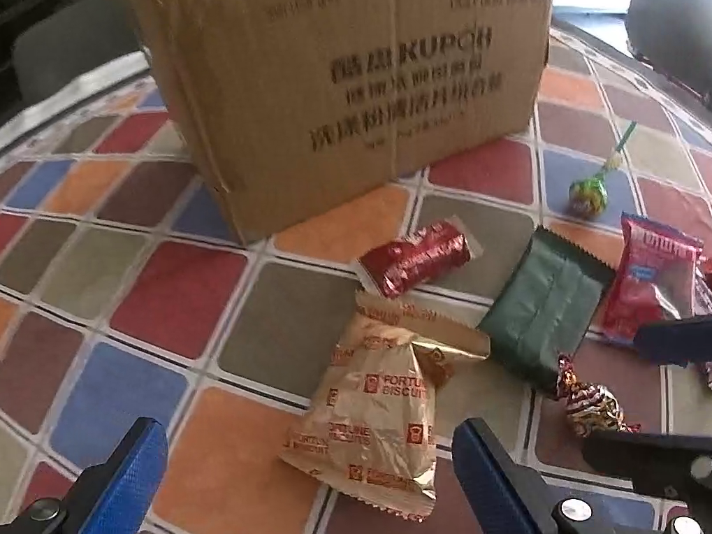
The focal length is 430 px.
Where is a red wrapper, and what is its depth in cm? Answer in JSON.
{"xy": [416, 260], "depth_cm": 19.7}
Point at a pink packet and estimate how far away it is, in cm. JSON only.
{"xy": [649, 281], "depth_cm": 16.9}
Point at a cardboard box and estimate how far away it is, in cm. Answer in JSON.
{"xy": [350, 65], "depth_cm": 17.3}
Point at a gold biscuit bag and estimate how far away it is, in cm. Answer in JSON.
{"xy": [376, 421], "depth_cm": 14.7}
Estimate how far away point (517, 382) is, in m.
0.173
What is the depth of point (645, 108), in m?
0.276
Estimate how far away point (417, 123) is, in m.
0.219
